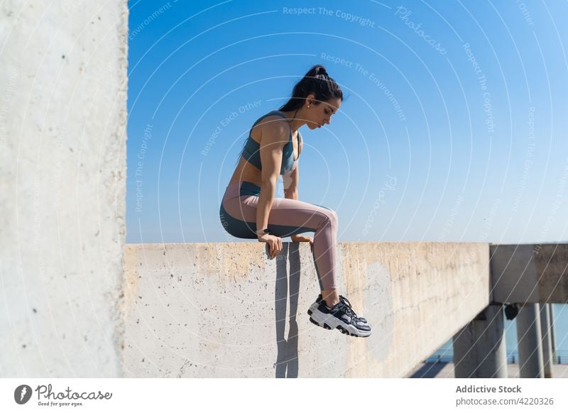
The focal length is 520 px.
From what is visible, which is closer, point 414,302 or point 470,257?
point 414,302

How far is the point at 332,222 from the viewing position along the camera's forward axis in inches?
125

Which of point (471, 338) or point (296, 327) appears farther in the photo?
point (471, 338)

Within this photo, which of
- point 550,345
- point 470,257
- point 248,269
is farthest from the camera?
point 550,345

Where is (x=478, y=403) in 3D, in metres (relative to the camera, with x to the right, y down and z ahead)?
(0.95, 0.96, 2.56)

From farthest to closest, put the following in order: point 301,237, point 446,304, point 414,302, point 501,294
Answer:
1. point 501,294
2. point 446,304
3. point 414,302
4. point 301,237

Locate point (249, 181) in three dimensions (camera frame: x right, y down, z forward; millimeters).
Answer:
(-214, -156, 3246)

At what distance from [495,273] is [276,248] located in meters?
9.56

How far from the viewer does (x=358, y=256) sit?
4.44m

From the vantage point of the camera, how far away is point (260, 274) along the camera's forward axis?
298cm

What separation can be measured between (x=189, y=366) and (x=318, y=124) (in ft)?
5.37

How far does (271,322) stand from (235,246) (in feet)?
1.93

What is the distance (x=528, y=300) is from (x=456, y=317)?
3.56m

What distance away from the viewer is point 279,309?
315 cm

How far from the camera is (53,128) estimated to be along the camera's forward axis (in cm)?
168

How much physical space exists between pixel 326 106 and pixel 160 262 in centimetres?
154

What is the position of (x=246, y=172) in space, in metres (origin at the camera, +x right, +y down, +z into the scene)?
(-0.23, -0.21, 3.23)

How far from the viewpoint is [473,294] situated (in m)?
9.44

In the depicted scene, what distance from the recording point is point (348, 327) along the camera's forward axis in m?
3.07

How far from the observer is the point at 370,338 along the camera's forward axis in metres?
4.72

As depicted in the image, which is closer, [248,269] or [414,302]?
[248,269]

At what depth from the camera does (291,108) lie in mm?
3275

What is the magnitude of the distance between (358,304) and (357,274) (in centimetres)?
26
